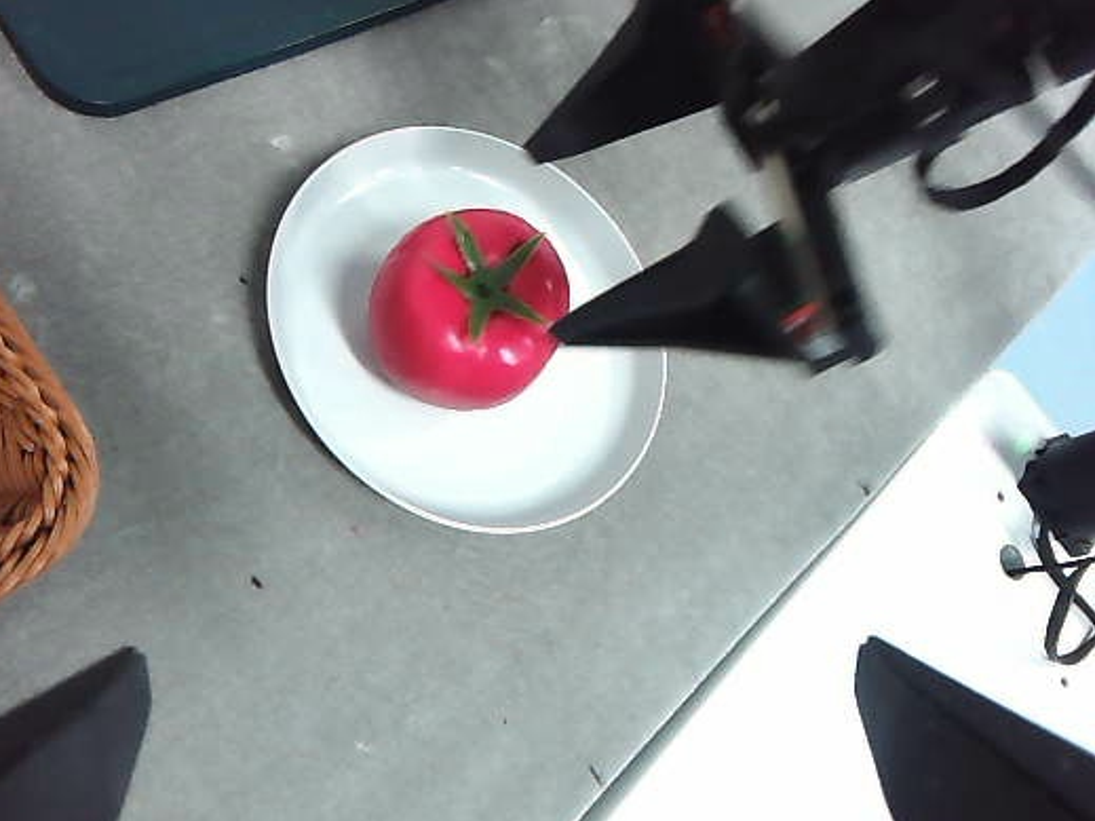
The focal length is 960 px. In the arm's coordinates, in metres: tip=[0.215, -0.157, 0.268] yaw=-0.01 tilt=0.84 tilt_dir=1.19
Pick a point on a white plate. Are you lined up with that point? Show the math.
White plate: at (528, 463)
Spot straight below the gripper: (242, 785)
Gap right in the picture ≈ 0.107 m
Gap up in the picture ≈ 0.133 m
Picture right, in the arm's axes = (cos(yaw), sin(yaw)) = (cos(-0.01), sin(-0.01)) = (1.000, -0.010)
Picture up, in the arm's axes = (-sin(yaw), cos(yaw)) = (0.010, 1.000)
Move = gap right * picture right + gap up * picture up = 0.107 * (1.000, -0.010) + 0.133 * (0.010, 1.000) = (0.108, 0.132) m
Goal = tip + move = (0.215, -0.157) + (0.108, 0.132) = (0.323, -0.025) m
Length of the move = sqrt(0.108^2 + 0.132^2) = 0.171 m
Lined up (within 0.02 m)? 0.171 >= 0.02, so no
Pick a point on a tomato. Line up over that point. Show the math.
Tomato: at (469, 300)
Spot straight below the gripper: (242, 785)
Gap right in the picture ≈ 0.055 m
Gap up in the picture ≈ 0.168 m
Picture right, in the arm's axes = (cos(yaw), sin(yaw)) = (cos(-0.01), sin(-0.01)) = (1.000, -0.010)
Picture up, in the arm's axes = (-sin(yaw), cos(yaw)) = (0.010, 1.000)
Move = gap right * picture right + gap up * picture up = 0.055 * (1.000, -0.010) + 0.168 * (0.010, 1.000) = (0.057, 0.167) m
Goal = tip + move = (0.215, -0.157) + (0.057, 0.167) = (0.272, 0.010) m
Length of the move = sqrt(0.057^2 + 0.167^2) = 0.176 m
Lined up before moving (within 0.02 m)? 0.176 >= 0.02, so no
